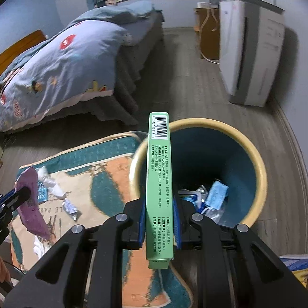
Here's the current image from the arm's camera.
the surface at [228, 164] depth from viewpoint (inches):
13
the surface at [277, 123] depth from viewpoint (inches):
22
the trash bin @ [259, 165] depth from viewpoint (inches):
9
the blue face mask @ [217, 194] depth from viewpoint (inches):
14
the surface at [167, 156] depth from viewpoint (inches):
4
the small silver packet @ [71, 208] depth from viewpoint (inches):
11
